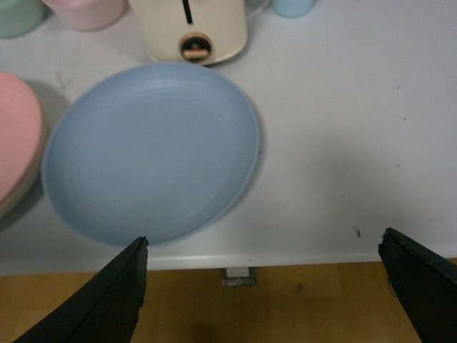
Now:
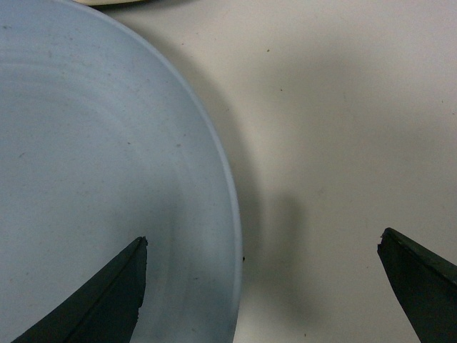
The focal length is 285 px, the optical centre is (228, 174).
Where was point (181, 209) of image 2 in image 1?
[241, 140]
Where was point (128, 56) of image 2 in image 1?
[218, 90]
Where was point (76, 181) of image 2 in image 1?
[199, 135]
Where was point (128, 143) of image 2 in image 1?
[218, 121]
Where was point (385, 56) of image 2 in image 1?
[321, 86]
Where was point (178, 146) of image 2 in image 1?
[239, 118]
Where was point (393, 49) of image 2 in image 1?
[324, 83]
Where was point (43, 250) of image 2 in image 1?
[189, 157]
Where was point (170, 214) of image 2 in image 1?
[237, 142]
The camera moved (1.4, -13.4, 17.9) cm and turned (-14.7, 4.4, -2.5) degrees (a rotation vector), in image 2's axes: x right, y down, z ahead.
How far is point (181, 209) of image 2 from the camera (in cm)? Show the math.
Same point in image 1: (241, 140)
Lens distortion: small
Without the rotation = (241, 140) rotated by (14.7, -4.4, 2.5) degrees = (222, 62)
Disparity in y = 62 − 209 = -147 px
Pixels from centre = 62 − 174 = -112 px
Depth = (focal length × move down − pixels from centre × move ahead) / disparity = (285 × (-13.4) − (-112) × 17.9) / (-147) = (-3819 − (-2004.8)) / (-147) = -1814.2 / (-147) = 12.3 cm
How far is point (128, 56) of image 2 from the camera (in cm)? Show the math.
Same point in image 1: (218, 90)
Lens distortion: small
Without the rotation = (218, 90) rotated by (14.7, -4.4, 2.5) degrees = (199, 0)
Disparity in x = 199 − 128 = 71 px
Pixels from centre = 199 − 228 = -29 px
Depth = (focal length × move right − pixels from centre × move ahead) / disparity = (285 × 1.4 − (-29) × 17.9) / 71 = (399 − (-519.1)) / 71 = 918.1 / 71 = 12.9 cm
